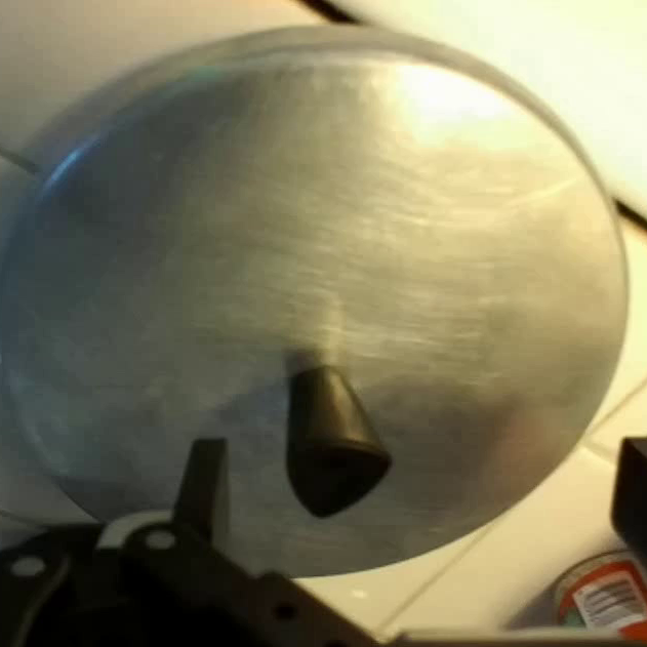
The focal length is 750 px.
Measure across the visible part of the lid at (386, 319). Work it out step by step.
True span ~ 14.8 cm
Endpoints: (23, 203), (607, 390)
Span in the image = sqrt((607 - 23)**2 + (390 - 203)**2) = 613 px
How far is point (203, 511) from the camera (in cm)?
12.8
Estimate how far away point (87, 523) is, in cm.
24.4
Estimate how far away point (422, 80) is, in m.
0.14
